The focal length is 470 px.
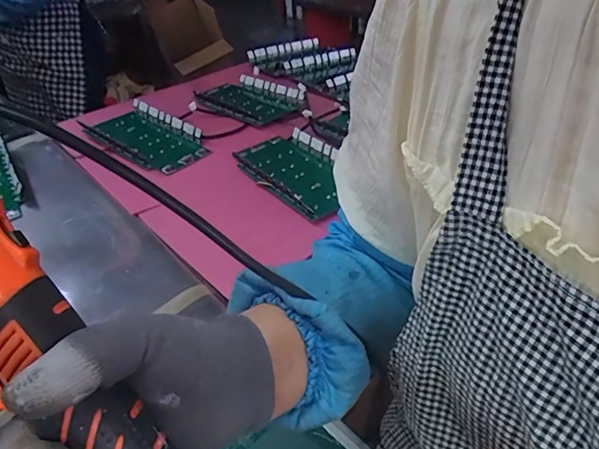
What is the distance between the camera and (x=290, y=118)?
41.33 inches

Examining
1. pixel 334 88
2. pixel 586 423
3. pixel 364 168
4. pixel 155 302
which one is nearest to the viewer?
pixel 586 423

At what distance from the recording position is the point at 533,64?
8.00 inches

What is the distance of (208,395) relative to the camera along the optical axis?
231 mm

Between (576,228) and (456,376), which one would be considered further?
(456,376)

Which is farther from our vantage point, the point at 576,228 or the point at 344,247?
the point at 344,247

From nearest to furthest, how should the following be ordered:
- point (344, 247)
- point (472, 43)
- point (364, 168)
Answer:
point (472, 43) < point (364, 168) < point (344, 247)

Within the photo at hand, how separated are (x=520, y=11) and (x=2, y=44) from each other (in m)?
1.51

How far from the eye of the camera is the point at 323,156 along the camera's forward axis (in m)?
0.89

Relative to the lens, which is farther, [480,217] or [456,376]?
[456,376]

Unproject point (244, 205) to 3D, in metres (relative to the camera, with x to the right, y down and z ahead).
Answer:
(-0.098, -0.034, 0.833)

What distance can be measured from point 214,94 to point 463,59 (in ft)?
3.40

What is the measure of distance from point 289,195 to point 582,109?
59.2 cm

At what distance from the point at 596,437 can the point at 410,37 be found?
0.672ft

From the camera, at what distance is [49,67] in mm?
1332

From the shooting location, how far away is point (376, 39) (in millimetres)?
277

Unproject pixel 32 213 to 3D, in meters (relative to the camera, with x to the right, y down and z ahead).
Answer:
(-0.465, -0.019, 0.826)

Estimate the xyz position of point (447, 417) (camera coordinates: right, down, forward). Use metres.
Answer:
(0.084, 0.109, 0.264)

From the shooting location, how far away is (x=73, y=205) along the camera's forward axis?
0.83 meters

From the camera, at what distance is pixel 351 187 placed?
35.7 centimetres

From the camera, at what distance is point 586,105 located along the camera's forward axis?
0.18 m

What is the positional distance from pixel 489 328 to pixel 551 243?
53 mm

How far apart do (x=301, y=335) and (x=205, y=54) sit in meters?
2.22
